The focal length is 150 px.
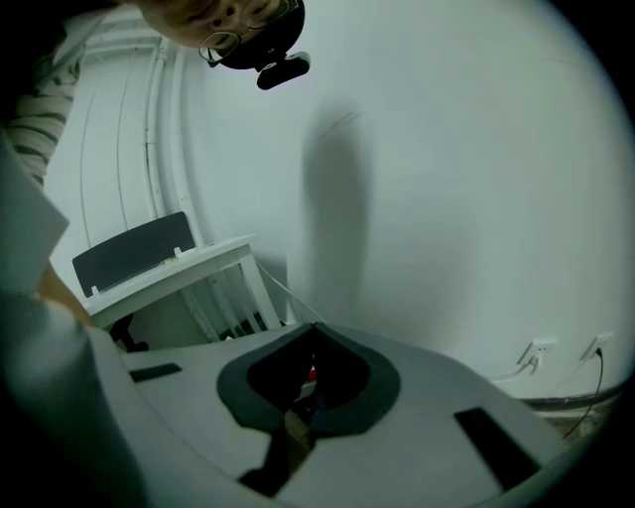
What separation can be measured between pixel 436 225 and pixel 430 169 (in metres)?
0.11

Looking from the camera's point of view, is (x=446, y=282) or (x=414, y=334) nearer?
(x=446, y=282)

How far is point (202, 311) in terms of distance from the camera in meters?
0.83

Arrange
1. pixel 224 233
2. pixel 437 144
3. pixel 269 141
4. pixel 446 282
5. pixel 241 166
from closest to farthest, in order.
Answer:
pixel 437 144, pixel 446 282, pixel 269 141, pixel 241 166, pixel 224 233

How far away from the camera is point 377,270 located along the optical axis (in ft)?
1.27

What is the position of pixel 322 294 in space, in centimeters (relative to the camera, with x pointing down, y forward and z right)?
(16.4, 58.3, 2.2)

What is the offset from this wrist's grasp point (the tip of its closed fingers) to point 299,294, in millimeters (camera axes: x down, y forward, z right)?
(146, 600, -81)

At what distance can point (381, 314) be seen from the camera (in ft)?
1.41

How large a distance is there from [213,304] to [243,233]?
554 millimetres

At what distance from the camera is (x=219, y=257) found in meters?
0.41

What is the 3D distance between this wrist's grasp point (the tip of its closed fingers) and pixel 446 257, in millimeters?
323

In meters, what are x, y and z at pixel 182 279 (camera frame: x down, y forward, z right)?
(0.074, 0.335, -0.378)

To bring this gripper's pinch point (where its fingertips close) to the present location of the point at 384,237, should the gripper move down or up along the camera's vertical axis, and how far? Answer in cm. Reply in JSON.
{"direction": "up", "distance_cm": 9.0}

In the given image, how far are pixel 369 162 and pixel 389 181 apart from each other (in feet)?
0.20

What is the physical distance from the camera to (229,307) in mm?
948

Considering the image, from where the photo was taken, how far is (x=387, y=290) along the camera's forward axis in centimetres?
38.8

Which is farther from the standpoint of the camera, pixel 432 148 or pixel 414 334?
pixel 414 334

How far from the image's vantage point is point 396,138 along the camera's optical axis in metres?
0.24

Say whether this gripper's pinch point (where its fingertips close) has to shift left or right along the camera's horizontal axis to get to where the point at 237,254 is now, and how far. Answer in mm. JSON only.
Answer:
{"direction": "left", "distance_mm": 251}

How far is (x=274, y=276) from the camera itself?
80.4 cm

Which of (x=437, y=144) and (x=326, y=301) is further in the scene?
(x=326, y=301)

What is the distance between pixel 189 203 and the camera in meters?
0.75

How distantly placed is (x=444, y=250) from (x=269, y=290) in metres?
0.91

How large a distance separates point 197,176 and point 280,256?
35.28 inches

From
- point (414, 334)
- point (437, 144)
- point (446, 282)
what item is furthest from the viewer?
point (414, 334)

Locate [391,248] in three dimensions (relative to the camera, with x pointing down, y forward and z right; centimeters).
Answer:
(-1.1, 34.0, 17.8)

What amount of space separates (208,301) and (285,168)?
0.99 m
